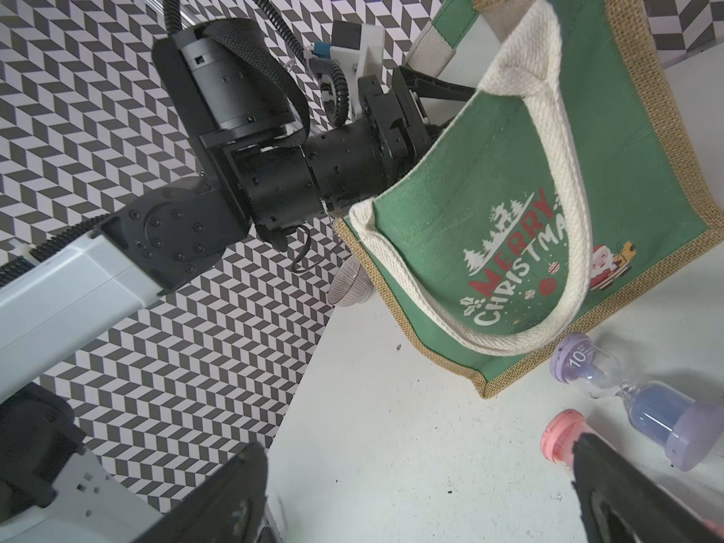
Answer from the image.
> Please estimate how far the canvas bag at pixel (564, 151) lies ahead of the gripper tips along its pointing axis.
4.1 inches
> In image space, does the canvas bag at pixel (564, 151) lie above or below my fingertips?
above
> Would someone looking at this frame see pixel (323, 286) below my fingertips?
no
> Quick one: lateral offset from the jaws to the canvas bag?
right 3.1 inches
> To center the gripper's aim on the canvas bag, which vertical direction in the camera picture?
up
